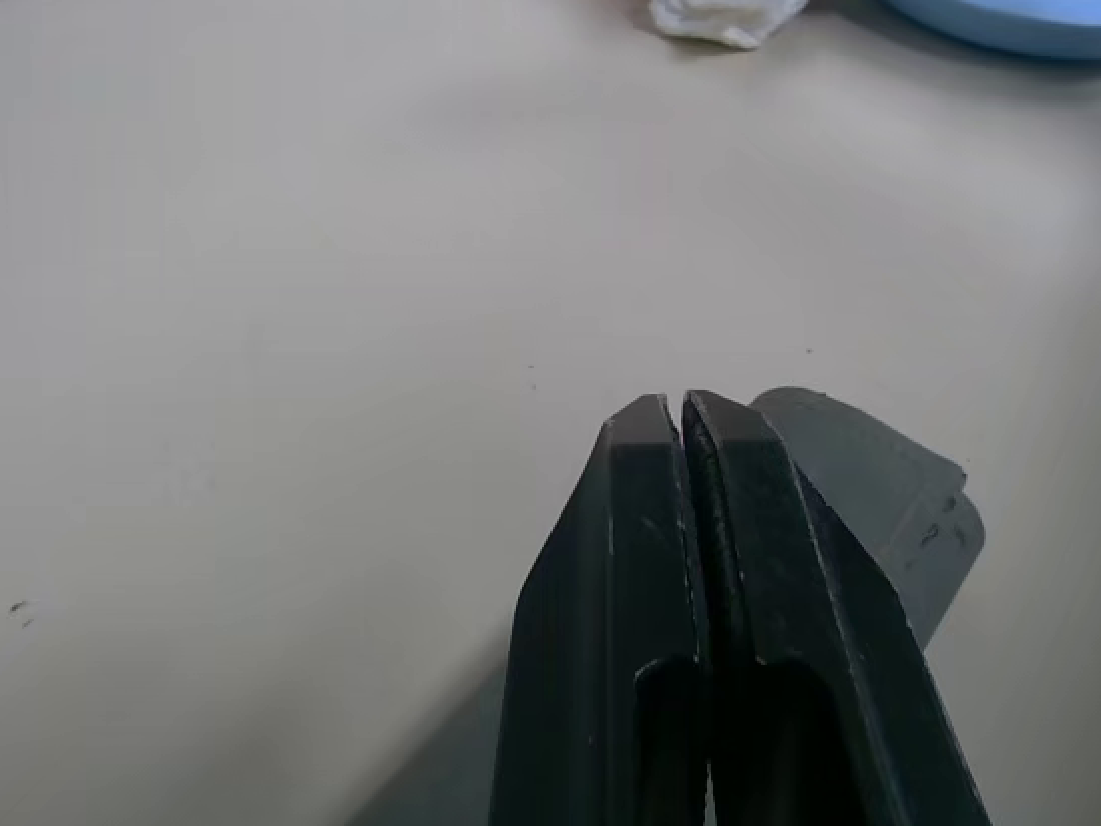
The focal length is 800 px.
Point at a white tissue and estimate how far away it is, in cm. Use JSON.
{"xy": [702, 3], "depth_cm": 35.3}
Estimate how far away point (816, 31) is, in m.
0.378
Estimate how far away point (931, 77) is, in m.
0.351
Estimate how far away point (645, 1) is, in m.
0.395
